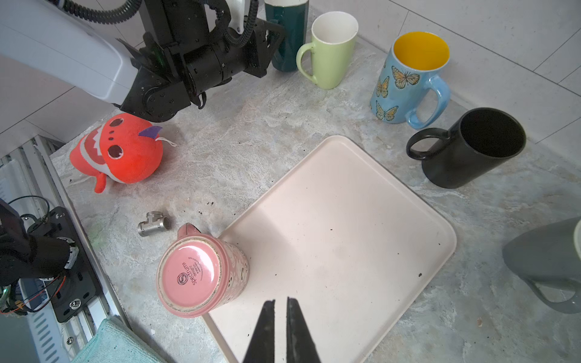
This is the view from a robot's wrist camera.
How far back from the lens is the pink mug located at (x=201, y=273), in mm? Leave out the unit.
234
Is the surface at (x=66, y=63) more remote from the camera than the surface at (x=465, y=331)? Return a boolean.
false
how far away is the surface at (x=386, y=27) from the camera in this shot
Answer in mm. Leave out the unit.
465
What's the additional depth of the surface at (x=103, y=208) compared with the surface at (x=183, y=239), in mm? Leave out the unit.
162
